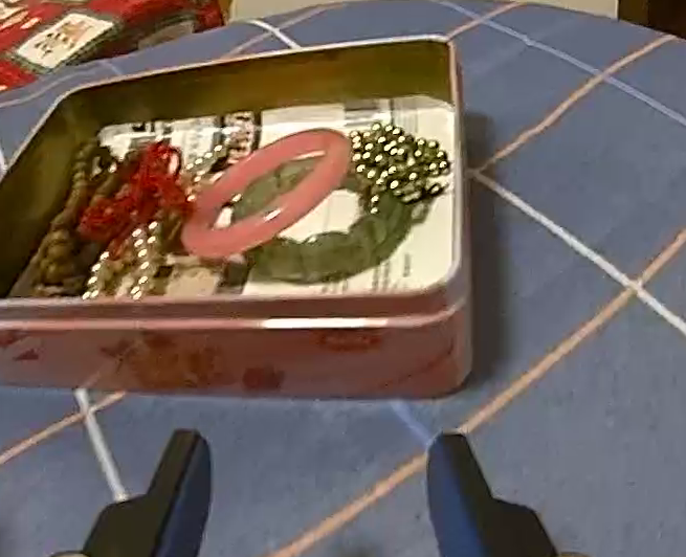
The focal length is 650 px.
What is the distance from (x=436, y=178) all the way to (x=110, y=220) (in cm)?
13.4

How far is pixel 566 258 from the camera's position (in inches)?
8.81

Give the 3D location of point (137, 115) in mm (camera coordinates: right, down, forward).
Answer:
(-104, -84, 310)

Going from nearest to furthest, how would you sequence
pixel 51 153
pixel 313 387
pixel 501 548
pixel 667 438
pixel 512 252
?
1. pixel 501 548
2. pixel 667 438
3. pixel 313 387
4. pixel 512 252
5. pixel 51 153

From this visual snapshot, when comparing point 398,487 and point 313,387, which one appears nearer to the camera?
point 398,487

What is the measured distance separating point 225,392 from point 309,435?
3.3 cm

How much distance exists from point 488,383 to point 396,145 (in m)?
0.11

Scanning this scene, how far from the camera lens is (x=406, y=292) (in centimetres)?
16.6

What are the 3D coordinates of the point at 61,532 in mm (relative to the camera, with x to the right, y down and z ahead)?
(-91, 83, 183)

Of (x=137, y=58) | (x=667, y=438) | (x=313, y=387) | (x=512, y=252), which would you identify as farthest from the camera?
(x=137, y=58)

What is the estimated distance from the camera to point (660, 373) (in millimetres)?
185

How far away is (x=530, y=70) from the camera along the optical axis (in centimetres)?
30.0

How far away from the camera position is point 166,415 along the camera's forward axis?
0.21 metres

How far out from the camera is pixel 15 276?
25.5 cm

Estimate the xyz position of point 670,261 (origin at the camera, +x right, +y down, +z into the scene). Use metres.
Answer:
(0.119, -0.007, 0.211)

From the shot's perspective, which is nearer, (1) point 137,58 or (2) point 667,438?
(2) point 667,438

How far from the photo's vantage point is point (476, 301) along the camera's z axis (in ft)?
0.72

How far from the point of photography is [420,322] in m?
0.17

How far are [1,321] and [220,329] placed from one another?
0.09 metres

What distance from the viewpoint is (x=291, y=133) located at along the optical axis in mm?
274

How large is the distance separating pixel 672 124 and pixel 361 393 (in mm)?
186

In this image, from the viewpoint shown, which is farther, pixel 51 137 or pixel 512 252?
pixel 51 137

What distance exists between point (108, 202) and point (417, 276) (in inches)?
5.15
